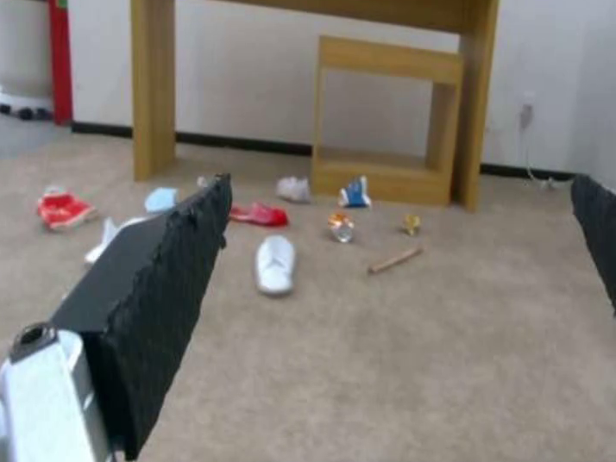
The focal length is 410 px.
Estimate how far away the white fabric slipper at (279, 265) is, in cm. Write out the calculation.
True span ≈ 9.5 cm
Edge pixels: (255, 265), (293, 265)
Span in the image = 293 - 255 = 38 px
Depth = focal length * true span / span in the image = 410 * 9.5 / 38 = 102.5 cm
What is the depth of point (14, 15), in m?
2.086
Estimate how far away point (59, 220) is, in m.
1.128
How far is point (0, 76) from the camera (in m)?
2.168
